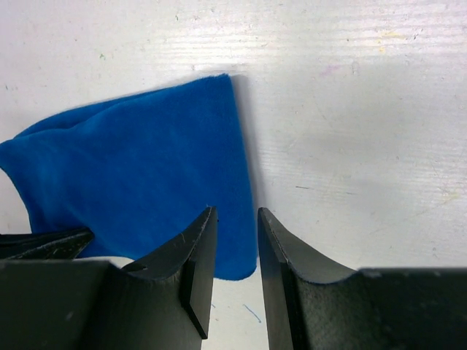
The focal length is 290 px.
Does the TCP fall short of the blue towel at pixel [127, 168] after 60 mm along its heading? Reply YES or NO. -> YES.
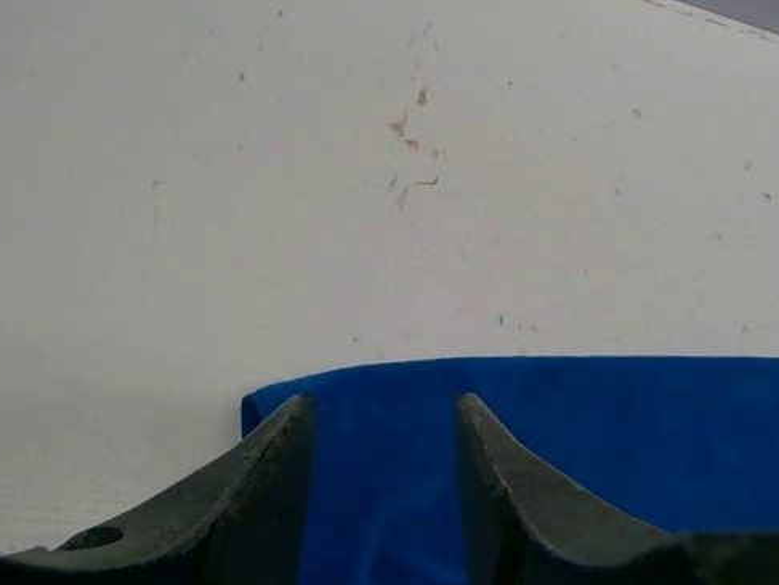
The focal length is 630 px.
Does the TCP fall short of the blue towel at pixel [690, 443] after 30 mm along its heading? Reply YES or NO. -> YES.
